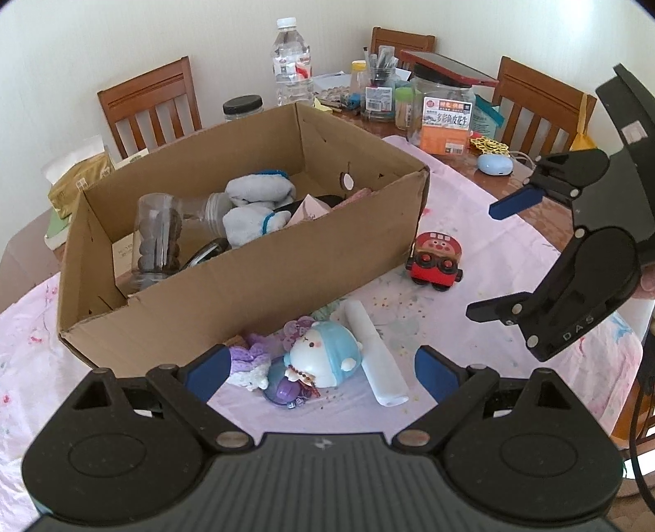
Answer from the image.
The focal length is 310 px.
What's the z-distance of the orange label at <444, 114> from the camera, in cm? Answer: 38.6 cm
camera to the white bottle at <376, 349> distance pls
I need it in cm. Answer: 21.9 cm
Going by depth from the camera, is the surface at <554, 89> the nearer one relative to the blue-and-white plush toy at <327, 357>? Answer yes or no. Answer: no
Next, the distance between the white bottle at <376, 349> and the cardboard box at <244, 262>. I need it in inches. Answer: 4.5 in
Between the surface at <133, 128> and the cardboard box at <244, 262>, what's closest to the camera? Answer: the cardboard box at <244, 262>
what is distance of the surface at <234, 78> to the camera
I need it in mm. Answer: 1096 mm
